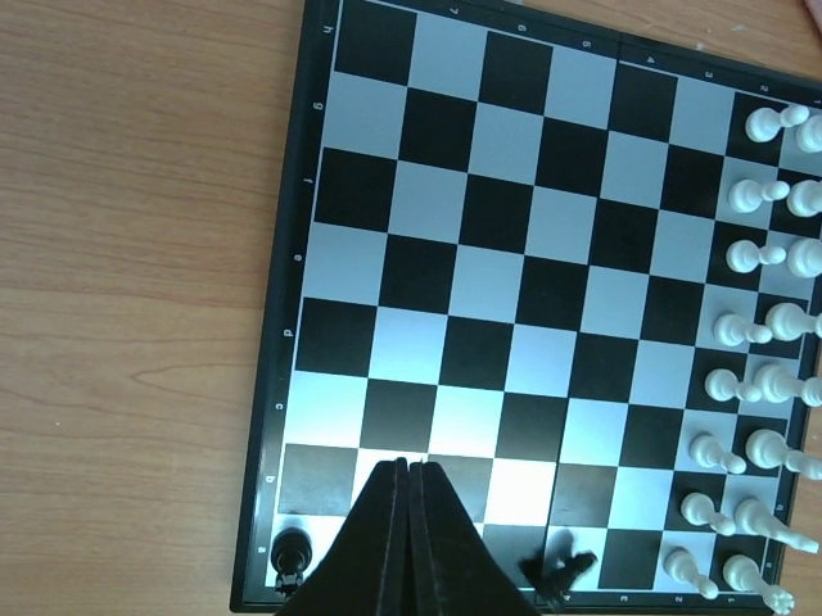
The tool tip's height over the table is 14.2 cm.
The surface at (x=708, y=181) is 1.7 cm above the table.
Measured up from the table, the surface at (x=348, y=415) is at 1.6 cm.
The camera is 23.3 cm above the table.
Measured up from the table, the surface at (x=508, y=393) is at 1.7 cm.
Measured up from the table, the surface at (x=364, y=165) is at 1.6 cm.
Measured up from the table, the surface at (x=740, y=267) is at 2.1 cm.
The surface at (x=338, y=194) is 1.6 cm above the table.
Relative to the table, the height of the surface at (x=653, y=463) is 1.6 cm.
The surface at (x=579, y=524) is 1.6 cm above the table.
